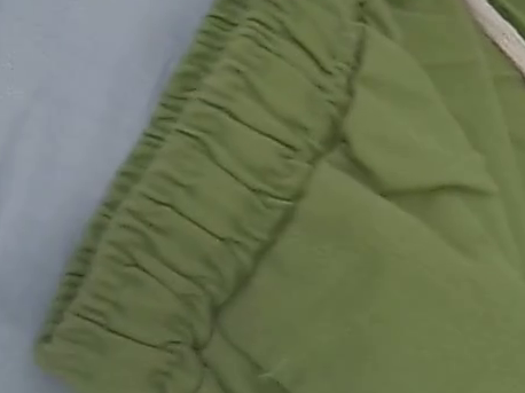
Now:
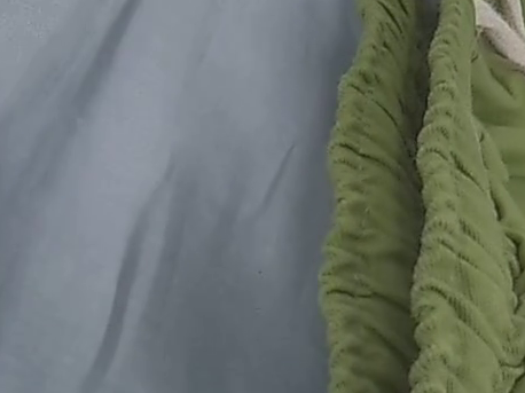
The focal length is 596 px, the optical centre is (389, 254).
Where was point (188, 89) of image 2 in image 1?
[55, 12]
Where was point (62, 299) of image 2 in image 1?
out of view
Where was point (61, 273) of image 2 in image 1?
out of view
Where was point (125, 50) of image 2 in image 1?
out of view
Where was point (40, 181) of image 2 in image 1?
out of view
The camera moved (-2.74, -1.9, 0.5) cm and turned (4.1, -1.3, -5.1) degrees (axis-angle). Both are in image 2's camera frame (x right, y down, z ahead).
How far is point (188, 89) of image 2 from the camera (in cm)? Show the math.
Match in image 1: (55, 12)
Lens distortion: too large to triangulate
Estimated depth ≈ 12.7 cm
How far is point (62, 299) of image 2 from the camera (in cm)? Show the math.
Match in image 1: out of view, so can't triangulate
Estimated depth ≈ 9.9 cm
